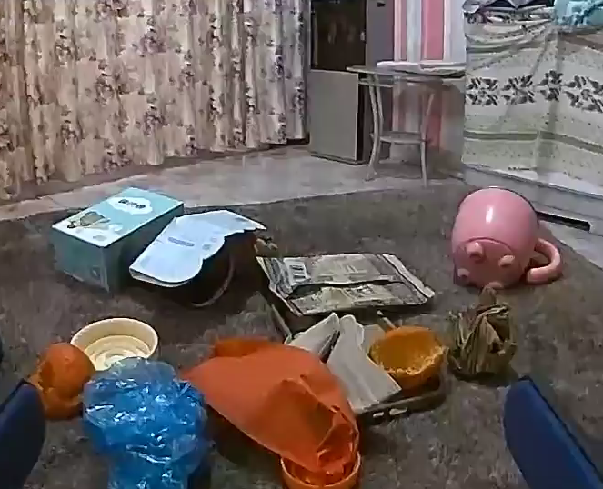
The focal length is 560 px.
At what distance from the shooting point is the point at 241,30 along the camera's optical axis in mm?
2838

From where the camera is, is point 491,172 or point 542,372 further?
point 491,172

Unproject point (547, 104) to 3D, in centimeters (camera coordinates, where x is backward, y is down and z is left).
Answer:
(-200.7, -53.7, -96.7)

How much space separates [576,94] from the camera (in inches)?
75.31

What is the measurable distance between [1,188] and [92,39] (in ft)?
2.632

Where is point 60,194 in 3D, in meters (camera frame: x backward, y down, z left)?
(-2.394, -0.223, 1.097)

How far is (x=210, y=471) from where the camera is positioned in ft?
0.896

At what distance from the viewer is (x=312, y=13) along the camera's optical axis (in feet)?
9.687

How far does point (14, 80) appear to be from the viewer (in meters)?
2.132

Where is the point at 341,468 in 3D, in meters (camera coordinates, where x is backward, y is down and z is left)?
(-0.264, 0.111, -0.021)

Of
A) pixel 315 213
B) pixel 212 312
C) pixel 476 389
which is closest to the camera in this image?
pixel 476 389

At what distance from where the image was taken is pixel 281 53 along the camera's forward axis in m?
3.050

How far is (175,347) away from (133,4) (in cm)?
246.8

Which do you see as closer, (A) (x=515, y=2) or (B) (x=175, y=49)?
(A) (x=515, y=2)

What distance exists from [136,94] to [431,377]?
101.18 inches

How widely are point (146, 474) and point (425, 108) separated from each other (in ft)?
9.101

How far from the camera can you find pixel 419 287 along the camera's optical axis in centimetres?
44.6

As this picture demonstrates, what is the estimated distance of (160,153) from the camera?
2794mm

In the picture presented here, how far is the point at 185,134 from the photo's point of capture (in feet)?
9.359

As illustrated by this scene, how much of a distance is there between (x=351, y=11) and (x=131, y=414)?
2.881 m

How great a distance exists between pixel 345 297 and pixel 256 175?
236.6cm

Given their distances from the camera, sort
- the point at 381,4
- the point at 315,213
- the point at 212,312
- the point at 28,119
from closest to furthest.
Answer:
1. the point at 212,312
2. the point at 315,213
3. the point at 28,119
4. the point at 381,4

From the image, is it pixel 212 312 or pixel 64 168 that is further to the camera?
pixel 64 168
